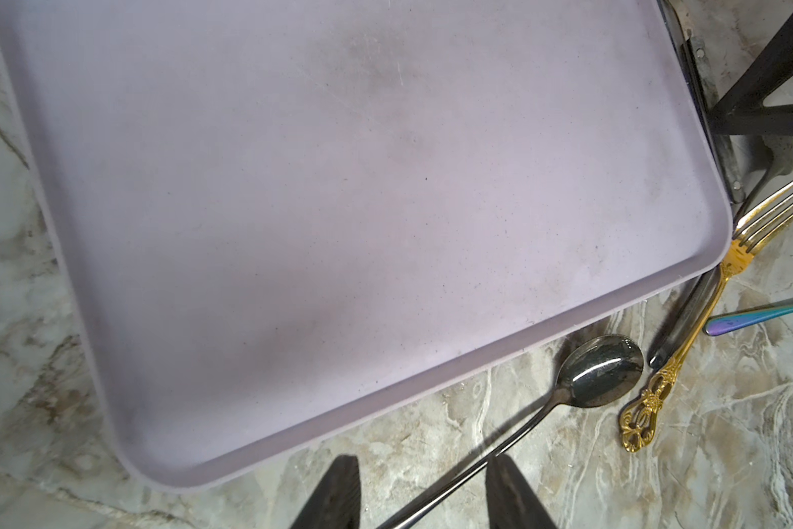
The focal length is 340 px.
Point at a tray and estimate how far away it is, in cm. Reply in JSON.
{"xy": [367, 171], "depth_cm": 19.6}
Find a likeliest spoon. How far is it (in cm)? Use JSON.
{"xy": [599, 373], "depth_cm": 19.7}
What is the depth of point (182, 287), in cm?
17.5
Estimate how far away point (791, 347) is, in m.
0.245
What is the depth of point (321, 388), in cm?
18.4
